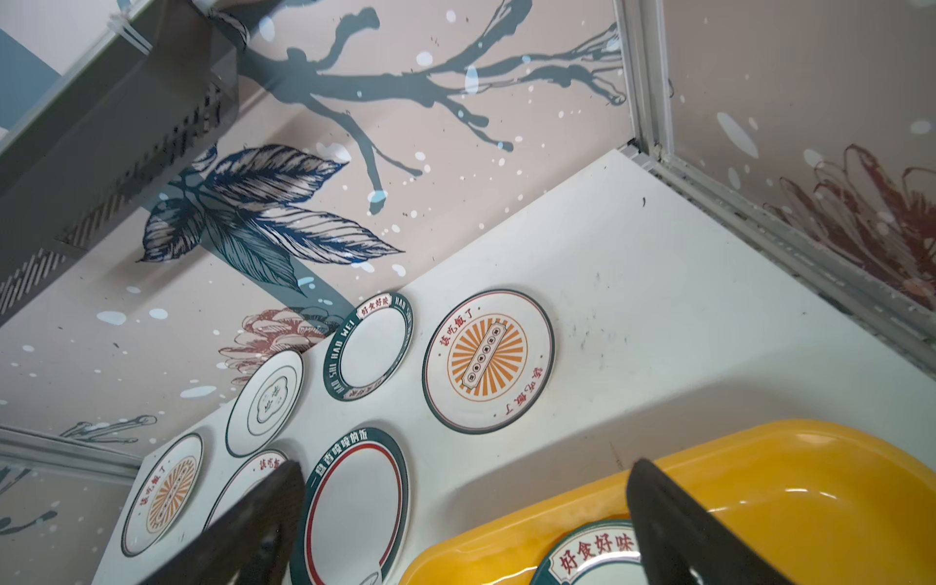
You point straight at the yellow plastic bin @ [820, 494] after moving 24.4 cm to the right and 13.1 cm down.
The approach depth from the fingertips to the yellow plastic bin @ [820, 494] is about 7.6 cm.
